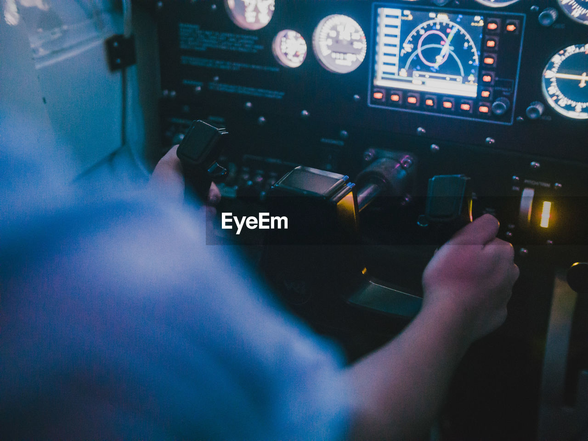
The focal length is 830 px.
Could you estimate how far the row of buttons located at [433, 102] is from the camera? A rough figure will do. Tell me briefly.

950 mm.

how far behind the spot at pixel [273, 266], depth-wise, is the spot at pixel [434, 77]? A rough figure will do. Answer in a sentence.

It's 143 mm deeper.

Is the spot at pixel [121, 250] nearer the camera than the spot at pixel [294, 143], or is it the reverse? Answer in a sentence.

I'd say the spot at pixel [121, 250].

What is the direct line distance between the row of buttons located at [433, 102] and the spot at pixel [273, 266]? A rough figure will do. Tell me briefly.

Around 291 mm.

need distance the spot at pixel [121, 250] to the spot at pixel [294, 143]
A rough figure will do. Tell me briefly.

Straight line: 440 mm.

